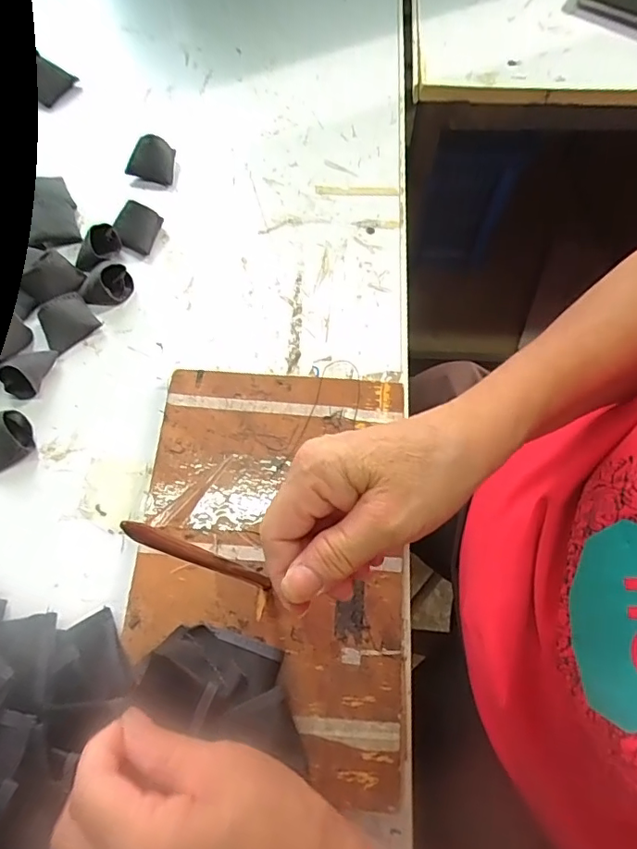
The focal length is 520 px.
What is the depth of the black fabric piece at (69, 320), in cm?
41.4
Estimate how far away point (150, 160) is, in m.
0.462
